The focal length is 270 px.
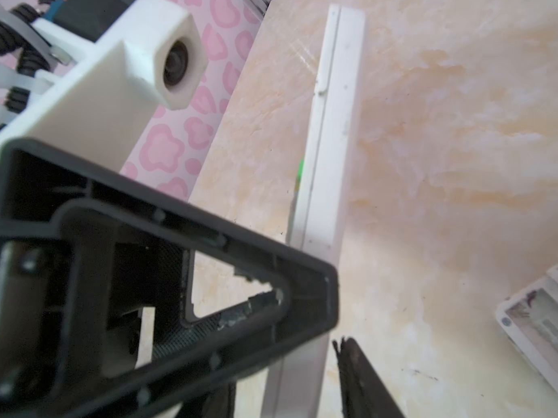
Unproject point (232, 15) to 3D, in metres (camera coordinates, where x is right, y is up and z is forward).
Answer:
(-0.100, 0.397, 0.584)

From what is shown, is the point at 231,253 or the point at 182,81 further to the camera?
the point at 182,81

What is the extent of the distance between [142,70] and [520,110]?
0.238 meters

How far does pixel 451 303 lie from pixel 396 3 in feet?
1.001

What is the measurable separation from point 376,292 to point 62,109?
0.215m

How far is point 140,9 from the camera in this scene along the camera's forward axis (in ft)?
0.330

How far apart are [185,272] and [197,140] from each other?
0.500 metres

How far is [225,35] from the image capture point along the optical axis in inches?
22.88

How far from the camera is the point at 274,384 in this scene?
76 mm

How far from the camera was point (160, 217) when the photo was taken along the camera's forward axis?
0.065 m

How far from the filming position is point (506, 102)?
0.633 ft

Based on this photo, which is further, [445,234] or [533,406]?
[445,234]

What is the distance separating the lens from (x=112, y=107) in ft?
0.347

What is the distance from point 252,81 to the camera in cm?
48.7

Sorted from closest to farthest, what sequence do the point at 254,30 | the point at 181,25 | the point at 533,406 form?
the point at 181,25
the point at 533,406
the point at 254,30

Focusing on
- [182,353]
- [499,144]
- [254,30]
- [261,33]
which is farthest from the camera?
[254,30]

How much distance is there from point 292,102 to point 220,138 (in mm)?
177

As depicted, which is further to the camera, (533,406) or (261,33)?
(261,33)

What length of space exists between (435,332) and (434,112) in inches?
6.55

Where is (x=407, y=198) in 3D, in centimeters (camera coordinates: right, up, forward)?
(10.7, 0.8, 22.2)

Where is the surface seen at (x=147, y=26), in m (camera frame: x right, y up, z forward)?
(-0.048, 0.063, 0.099)

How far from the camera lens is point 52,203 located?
6.3cm

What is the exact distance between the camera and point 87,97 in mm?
95
